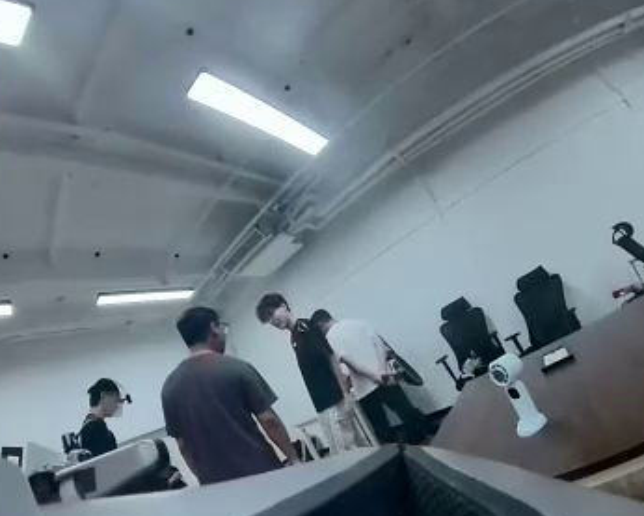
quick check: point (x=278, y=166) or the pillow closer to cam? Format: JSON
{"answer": null}
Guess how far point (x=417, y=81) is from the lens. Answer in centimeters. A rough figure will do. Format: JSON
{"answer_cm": 298}
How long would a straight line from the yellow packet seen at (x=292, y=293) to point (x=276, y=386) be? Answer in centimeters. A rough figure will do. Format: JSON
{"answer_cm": null}
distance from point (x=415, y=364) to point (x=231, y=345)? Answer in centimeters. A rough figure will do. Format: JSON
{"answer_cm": 373}
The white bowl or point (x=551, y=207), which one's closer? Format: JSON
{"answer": null}
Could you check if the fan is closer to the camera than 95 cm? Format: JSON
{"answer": true}
